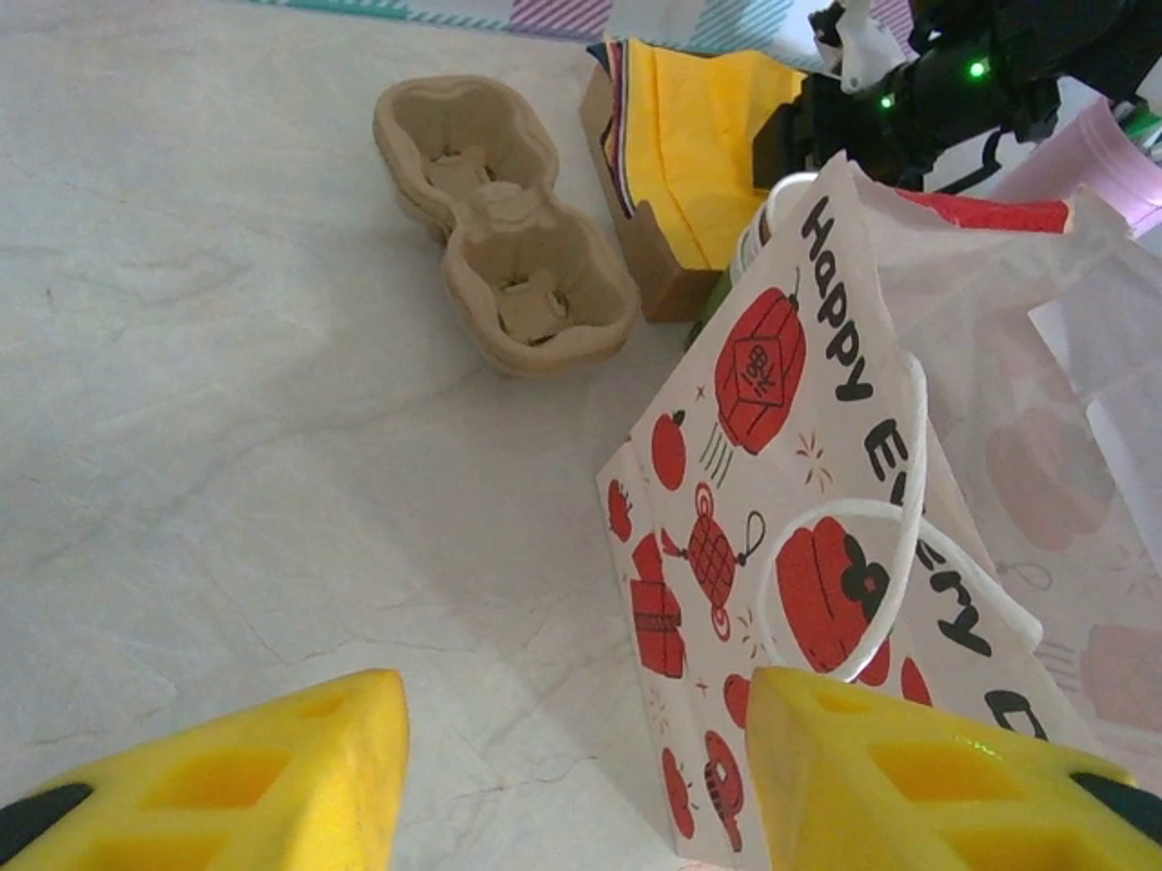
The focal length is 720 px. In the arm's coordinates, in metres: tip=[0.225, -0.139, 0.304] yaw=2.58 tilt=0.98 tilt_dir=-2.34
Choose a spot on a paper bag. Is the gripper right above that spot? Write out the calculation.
Paper bag: at (727, 490)
Spot straight below the gripper: (388, 789)
Offset right in the picture ≈ 0.107 m
Offset up in the picture ≈ 0.103 m
Picture right, in the arm's axes = (cos(yaw), sin(yaw)) = (cos(2.58), sin(2.58)) = (-0.846, 0.533)
Picture up, in the arm's axes = (-sin(yaw), cos(yaw)) = (-0.533, -0.846)
Move = offset right × picture right + offset up × picture up = 0.107 × (-0.846, 0.533) + 0.103 × (-0.533, -0.846) = (-0.145, -0.030) m
Goal = tip + move = (0.225, -0.139) + (-0.145, -0.030) = (0.080, -0.169) m
Distance to move = √((-0.145)² + (-0.030)²) = 0.148 m
Lined up (within 0.02 m)? 0.148 ≥ 0.02, so no
